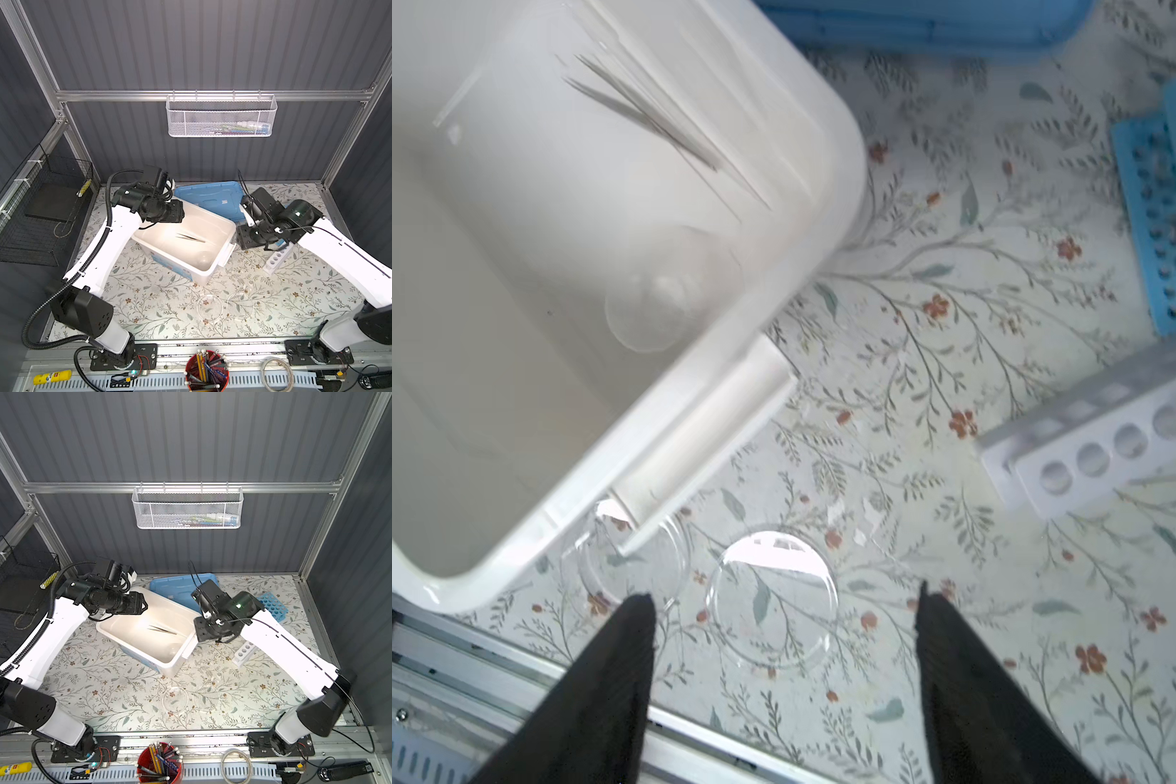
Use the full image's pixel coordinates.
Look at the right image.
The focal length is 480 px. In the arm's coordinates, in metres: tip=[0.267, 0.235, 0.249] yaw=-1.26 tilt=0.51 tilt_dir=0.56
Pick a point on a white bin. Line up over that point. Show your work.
White bin: pixel (838, 152)
Spot straight below the gripper: (827, 432)
Offset right in the picture ≈ 0.010 m
Offset up in the picture ≈ 0.111 m
Picture right, in the arm's axes = (cos(yaw), sin(yaw)) = (cos(-1.26), sin(-1.26)) = (0.306, -0.952)
Picture up, in the arm's axes = (-sin(yaw), cos(yaw)) = (0.952, 0.306)
Move = offset right · picture right + offset up · picture up = 0.010 · (0.306, -0.952) + 0.111 · (0.952, 0.306) = (0.109, 0.024) m
Target = tip + move = (0.267, 0.235) + (0.109, 0.024) = (0.376, 0.259) m
Distance to move = √(0.109² + 0.024²) = 0.112 m
Lined up to begin with (within 0.02 m)? 0.112 ≥ 0.02, so no
